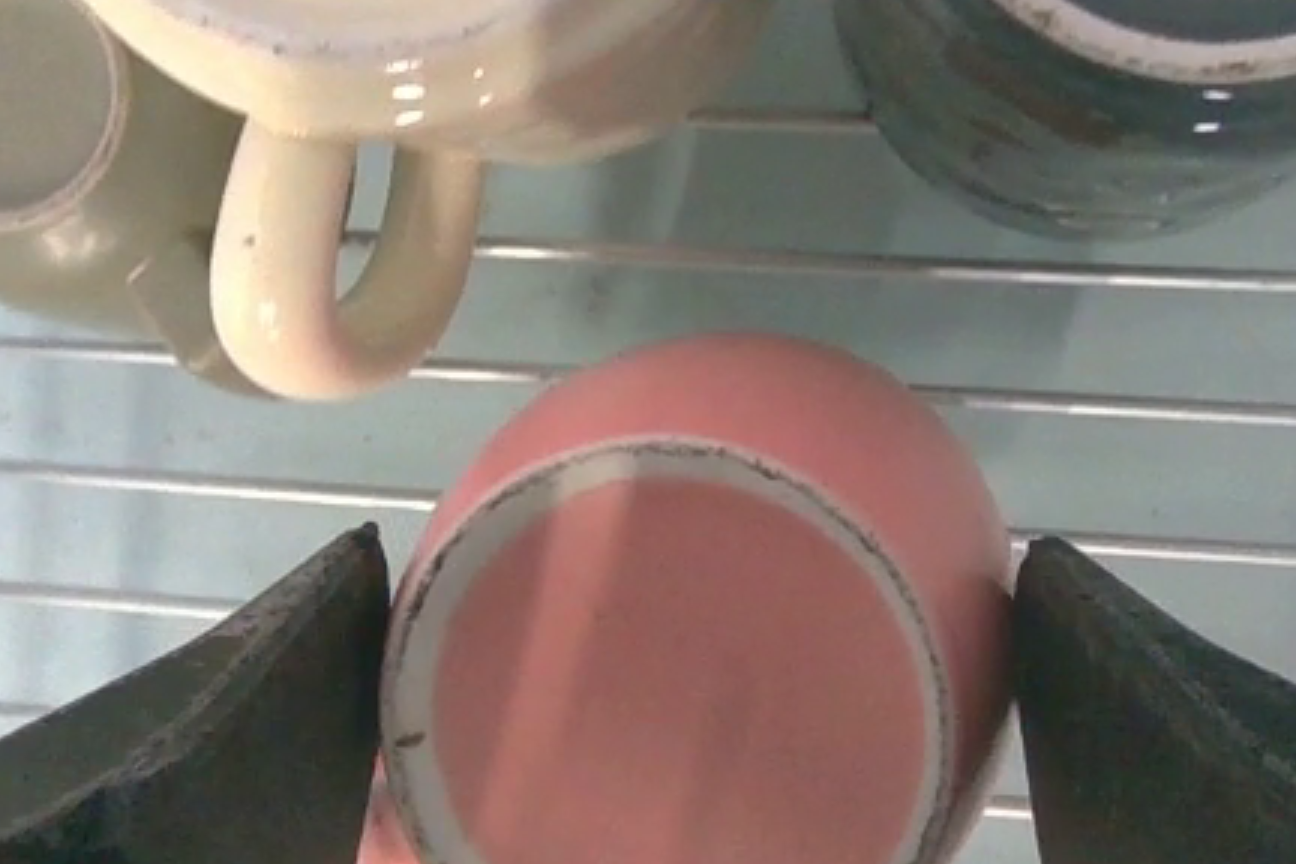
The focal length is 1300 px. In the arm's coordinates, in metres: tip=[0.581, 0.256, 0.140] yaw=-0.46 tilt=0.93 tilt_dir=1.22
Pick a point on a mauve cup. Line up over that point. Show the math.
Mauve cup: at (694, 673)
Spot straight below the gripper: (704, 558)
Offset right in the picture: about 0.002 m
Offset up in the picture: about -0.009 m
Picture right, in the arm's axes = (cos(yaw), sin(yaw)) = (cos(-0.46), sin(-0.46)) = (0.896, -0.444)
Picture up, in the arm's axes = (-sin(yaw), cos(yaw)) = (0.444, 0.896)
Move = offset right * picture right + offset up * picture up = 0.002 * (0.896, -0.444) + (-0.009) * (0.444, 0.896) = (-0.002, -0.009) m
Goal = tip + move = (0.581, 0.256) + (-0.002, -0.009) = (0.579, 0.247) m
Distance to move = sqrt((-0.002)^2 + (-0.009)^2) = 0.009 m
Lined up before the move (within 0.02 m)? 0.009 < 0.02, so yes
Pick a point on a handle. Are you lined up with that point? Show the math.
Handle: at (313, 343)
Spot straight below the gripper: (704, 558)
Offset right in the picture: about -0.055 m
Offset up in the picture: about 0.026 m
Picture right, in the arm's axes = (cos(yaw), sin(yaw)) = (cos(-0.46), sin(-0.46)) = (0.896, -0.444)
Picture up, in the arm's axes = (-sin(yaw), cos(yaw)) = (0.444, 0.896)
Move = offset right * picture right + offset up * picture up = -0.055 * (0.896, -0.444) + 0.026 * (0.444, 0.896) = (-0.038, 0.048) m
Goal = tip + move = (0.581, 0.256) + (-0.038, 0.048) = (0.543, 0.304) m
Distance to move = sqrt((-0.038)^2 + 0.048^2) = 0.061 m
Lined up (within 0.02 m)? 0.061 >= 0.02, so no
